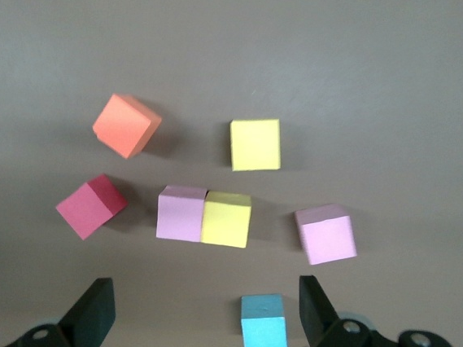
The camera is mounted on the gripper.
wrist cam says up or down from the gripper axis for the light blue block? Down.
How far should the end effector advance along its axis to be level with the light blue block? 10.0 in.
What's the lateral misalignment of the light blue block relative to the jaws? Right 2.4 in.
